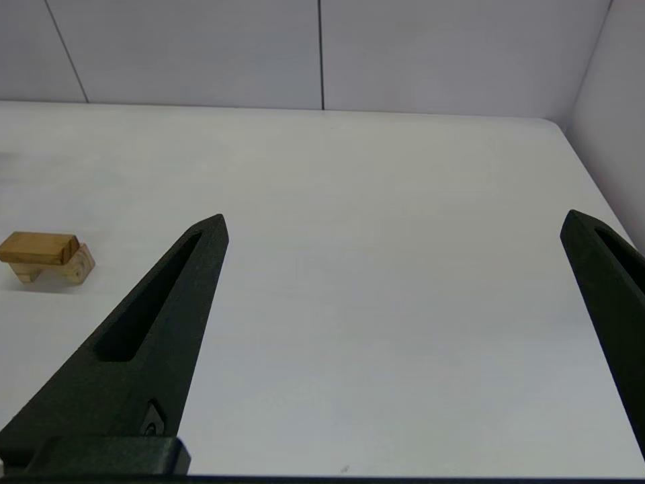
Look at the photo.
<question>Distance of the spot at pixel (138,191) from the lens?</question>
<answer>53.5 cm</answer>
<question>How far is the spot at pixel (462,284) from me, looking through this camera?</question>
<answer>39.7 cm</answer>
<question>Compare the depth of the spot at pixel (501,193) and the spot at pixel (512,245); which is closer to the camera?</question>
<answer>the spot at pixel (512,245)</answer>
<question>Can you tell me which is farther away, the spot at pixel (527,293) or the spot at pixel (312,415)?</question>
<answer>the spot at pixel (527,293)</answer>
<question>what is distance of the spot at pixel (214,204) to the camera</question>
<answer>51.0 cm</answer>
